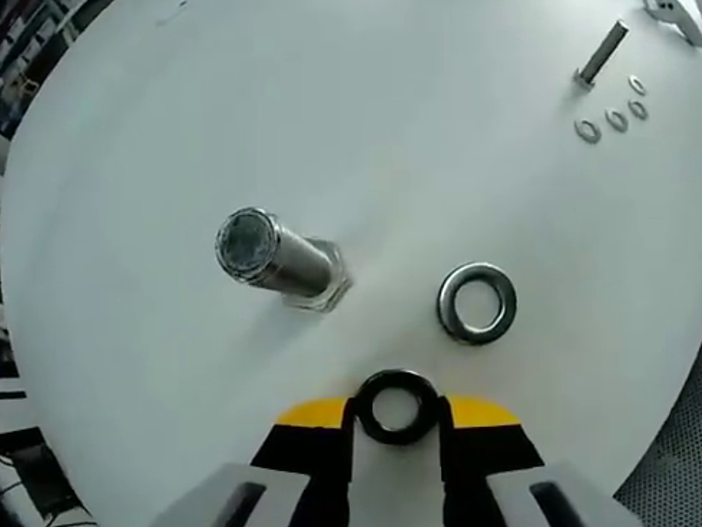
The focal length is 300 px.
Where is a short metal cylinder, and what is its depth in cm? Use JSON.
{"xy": [262, 254], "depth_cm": 6.9}
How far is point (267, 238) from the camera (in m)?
0.07
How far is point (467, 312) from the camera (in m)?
0.13
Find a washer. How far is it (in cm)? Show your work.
Pixel: (466, 274)
Opposite edges: (477, 262), (477, 344)
Apparent span = 344 - 262 = 82 px
True span: about 3.6 cm
Depth = focal length * true span / apparent span = 300 * 3.6 / 82 = 13.2 cm
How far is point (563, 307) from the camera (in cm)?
12.9
